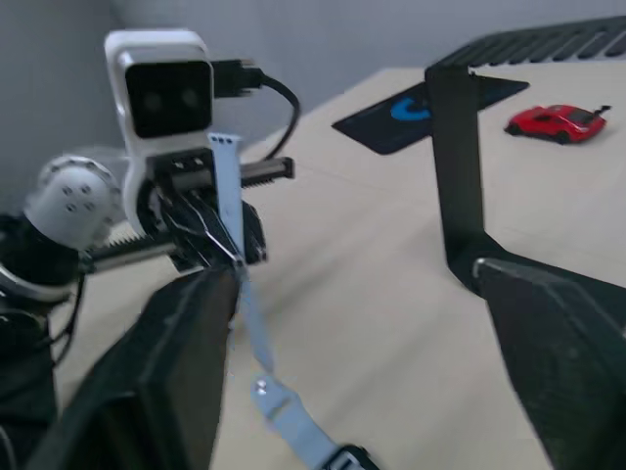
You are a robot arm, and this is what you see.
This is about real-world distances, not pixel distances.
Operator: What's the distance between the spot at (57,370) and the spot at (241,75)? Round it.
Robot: roughly 34 centimeters
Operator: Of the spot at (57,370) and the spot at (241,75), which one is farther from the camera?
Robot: the spot at (57,370)
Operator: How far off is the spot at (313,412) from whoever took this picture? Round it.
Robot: roughly 25 centimeters
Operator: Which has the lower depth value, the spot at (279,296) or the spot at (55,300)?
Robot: the spot at (55,300)
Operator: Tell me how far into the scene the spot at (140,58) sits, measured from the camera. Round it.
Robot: roughly 17 centimeters
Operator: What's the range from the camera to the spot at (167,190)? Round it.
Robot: roughly 19 centimeters
